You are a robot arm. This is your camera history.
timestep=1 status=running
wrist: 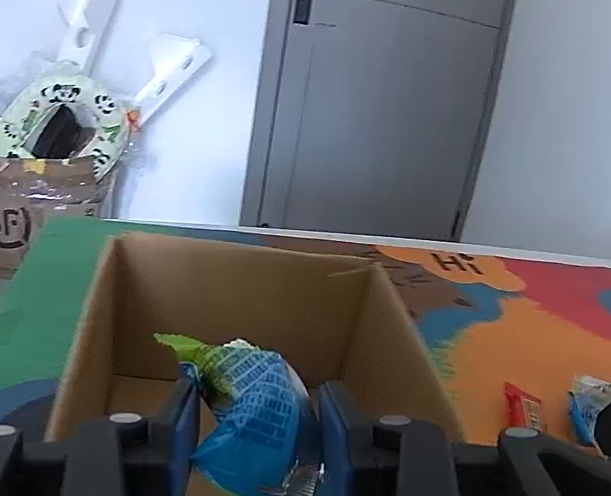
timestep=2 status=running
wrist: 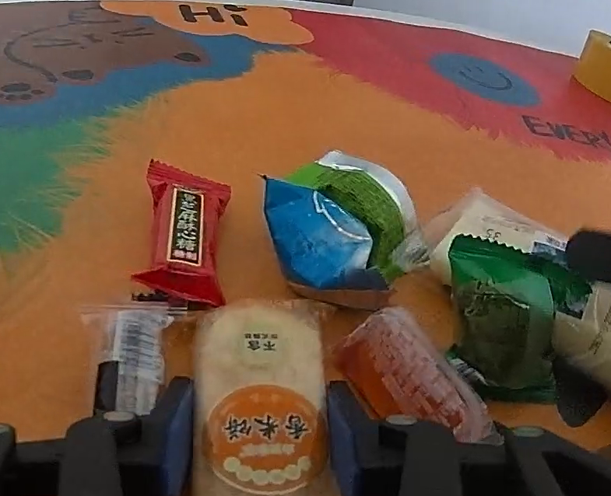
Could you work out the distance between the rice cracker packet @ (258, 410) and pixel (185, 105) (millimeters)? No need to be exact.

208mm

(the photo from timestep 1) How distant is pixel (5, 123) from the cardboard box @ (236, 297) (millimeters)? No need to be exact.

1432mm

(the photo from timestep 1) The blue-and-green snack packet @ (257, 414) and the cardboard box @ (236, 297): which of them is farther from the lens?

the cardboard box

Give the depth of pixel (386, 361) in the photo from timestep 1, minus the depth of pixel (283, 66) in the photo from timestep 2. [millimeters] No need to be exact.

-74mm

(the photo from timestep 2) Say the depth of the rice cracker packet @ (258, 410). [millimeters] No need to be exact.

133mm

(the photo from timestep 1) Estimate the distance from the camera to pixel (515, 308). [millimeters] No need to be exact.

511mm

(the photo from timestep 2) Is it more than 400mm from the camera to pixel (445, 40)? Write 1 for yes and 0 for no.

1

